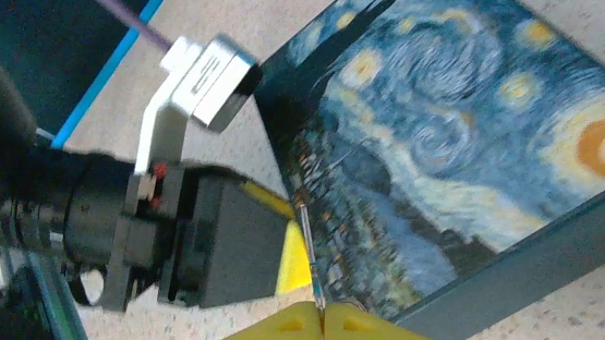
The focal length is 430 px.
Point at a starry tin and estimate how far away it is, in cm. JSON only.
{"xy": [472, 164], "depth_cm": 15.4}
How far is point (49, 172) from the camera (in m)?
0.21
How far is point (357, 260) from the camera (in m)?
0.17
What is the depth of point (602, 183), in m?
0.13
